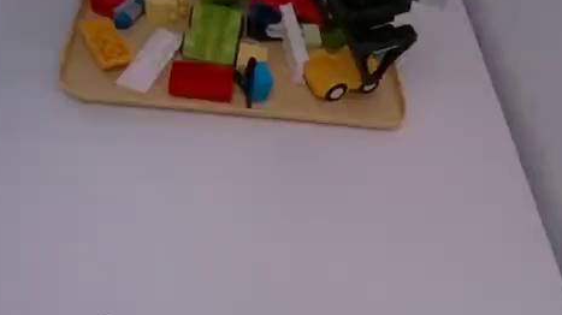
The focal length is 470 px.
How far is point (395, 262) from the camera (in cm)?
46.5
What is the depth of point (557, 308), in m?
0.49
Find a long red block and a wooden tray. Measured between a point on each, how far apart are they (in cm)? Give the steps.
Long red block: at (201, 81), depth ≈ 49.5 cm
Wooden tray: at (378, 108), depth ≈ 57.3 cm
Offset across the image ≈ 19.1 cm
Depth offset = 57.3 − 49.5 = 7.8 cm
Distance = √(offset across the image² + depth offset²) = √(19.1² + 7.8²) = 20.6 cm
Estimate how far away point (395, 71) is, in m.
0.62
